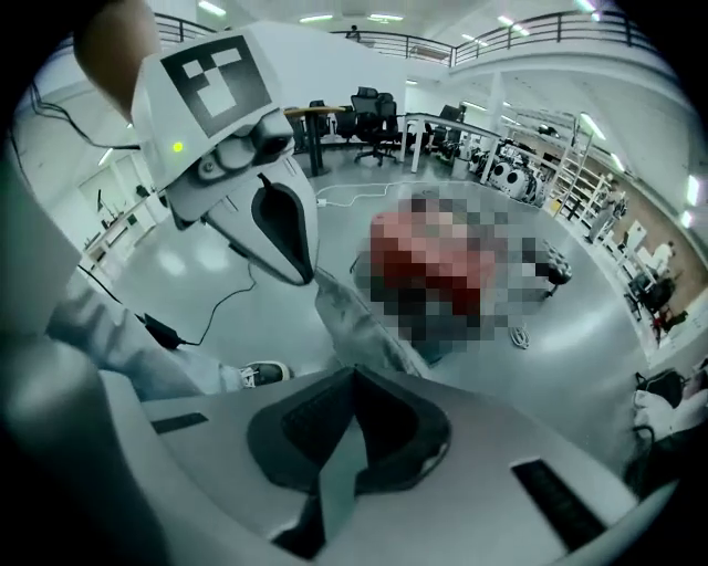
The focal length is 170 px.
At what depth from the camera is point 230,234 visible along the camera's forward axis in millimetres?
89

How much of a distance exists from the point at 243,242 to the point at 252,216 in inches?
0.76

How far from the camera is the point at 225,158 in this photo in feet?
0.23

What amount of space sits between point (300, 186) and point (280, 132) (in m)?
0.05

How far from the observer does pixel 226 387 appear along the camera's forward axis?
31.6 cm

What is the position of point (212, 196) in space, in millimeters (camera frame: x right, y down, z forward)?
(-84, -51, 75)

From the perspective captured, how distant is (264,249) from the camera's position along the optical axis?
105 mm

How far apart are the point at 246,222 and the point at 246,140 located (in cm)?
5.2

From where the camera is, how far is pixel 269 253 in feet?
0.35

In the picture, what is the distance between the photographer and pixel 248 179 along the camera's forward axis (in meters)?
0.09

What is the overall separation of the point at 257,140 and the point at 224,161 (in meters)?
0.02

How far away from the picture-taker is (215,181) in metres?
0.07

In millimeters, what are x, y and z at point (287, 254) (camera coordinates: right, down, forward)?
(-52, -20, 121)

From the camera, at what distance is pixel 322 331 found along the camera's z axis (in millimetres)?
595

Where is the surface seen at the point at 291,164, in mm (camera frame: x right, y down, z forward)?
(-52, -95, 115)

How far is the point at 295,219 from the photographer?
0.13m
